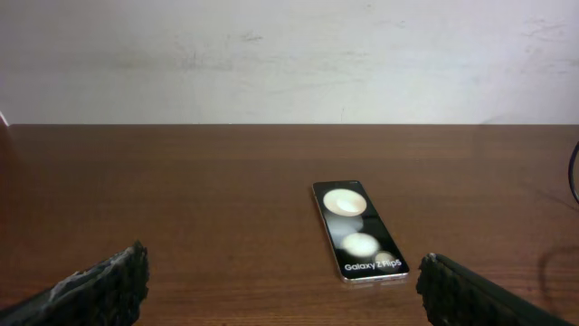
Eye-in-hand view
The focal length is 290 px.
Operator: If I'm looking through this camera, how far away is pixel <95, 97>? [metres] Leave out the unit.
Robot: 0.584
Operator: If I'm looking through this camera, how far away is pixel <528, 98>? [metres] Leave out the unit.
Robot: 0.617
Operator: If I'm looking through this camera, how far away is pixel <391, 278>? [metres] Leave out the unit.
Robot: 0.295
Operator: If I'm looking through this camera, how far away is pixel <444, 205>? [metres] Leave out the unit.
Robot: 0.399
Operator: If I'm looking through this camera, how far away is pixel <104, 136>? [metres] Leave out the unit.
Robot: 0.561
